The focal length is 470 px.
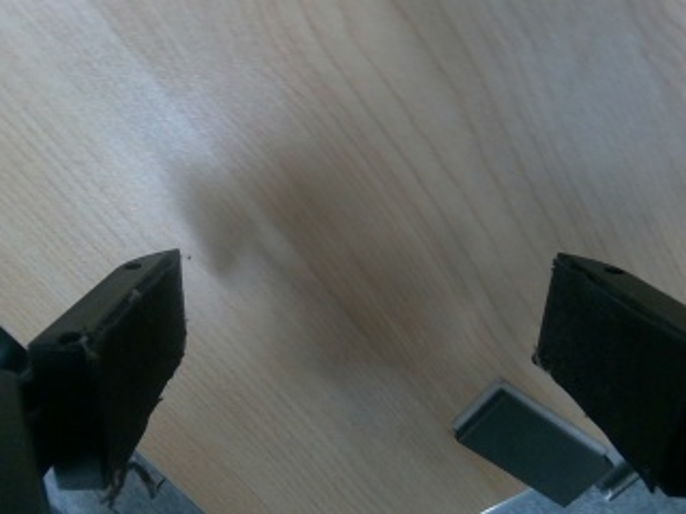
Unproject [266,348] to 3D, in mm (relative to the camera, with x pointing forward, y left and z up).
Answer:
(133, 22, -26)

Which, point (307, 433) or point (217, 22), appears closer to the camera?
point (217, 22)

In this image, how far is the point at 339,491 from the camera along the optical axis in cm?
15.2

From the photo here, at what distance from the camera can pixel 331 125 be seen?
4.41 inches

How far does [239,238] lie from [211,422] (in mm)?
61

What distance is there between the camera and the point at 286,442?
0.144 metres

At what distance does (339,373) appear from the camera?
13.6 centimetres

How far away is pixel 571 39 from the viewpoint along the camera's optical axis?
0.107 m

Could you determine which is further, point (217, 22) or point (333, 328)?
point (333, 328)

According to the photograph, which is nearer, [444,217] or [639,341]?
[639,341]

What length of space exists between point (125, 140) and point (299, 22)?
50 millimetres

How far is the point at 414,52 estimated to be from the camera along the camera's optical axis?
0.107 metres

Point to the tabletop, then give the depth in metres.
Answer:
[346, 106], 0.111 metres

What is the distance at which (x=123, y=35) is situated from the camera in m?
0.103

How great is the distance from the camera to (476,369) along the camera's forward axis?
0.137 metres

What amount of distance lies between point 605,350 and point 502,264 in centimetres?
4.8

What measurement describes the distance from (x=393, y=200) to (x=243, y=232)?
39mm

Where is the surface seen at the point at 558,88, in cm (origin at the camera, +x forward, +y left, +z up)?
(11.1, -5.0, 3.9)
